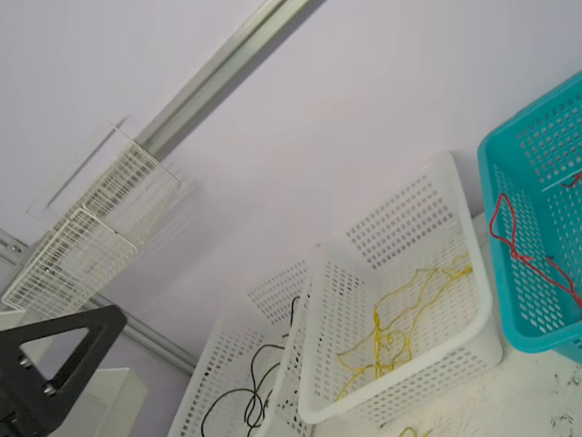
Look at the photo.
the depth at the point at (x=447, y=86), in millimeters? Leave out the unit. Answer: 621
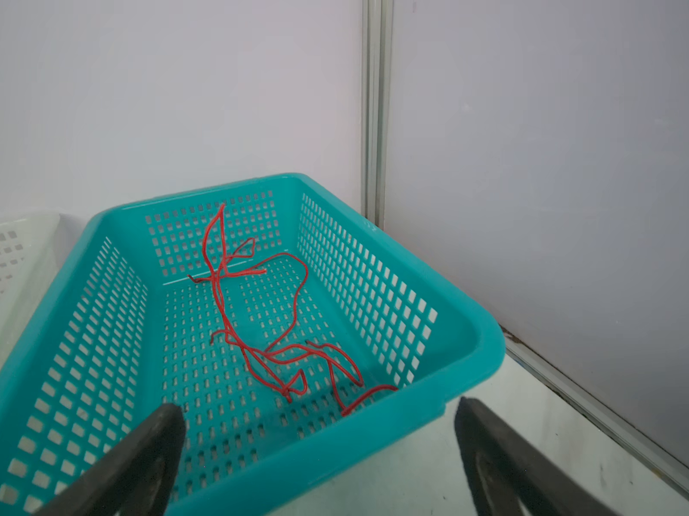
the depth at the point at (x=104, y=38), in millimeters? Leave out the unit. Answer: 280
